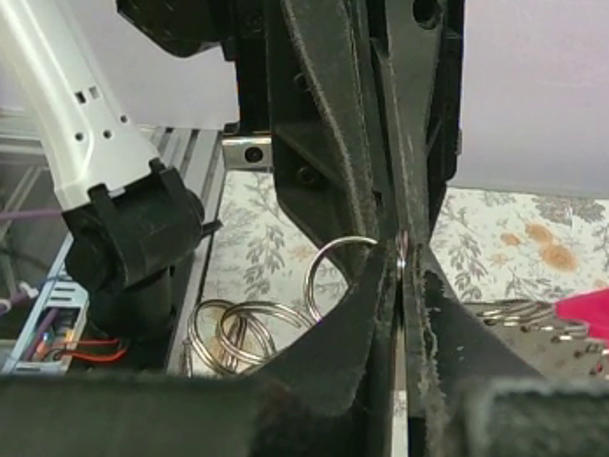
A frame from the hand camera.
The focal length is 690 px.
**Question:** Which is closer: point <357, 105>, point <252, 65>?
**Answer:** Point <357, 105>.

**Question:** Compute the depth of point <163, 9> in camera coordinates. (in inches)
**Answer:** 12.5 in.

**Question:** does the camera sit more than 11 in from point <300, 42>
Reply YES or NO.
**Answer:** NO.

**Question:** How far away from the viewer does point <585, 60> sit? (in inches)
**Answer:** 29.6 in.

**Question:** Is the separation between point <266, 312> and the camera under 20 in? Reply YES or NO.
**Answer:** NO.

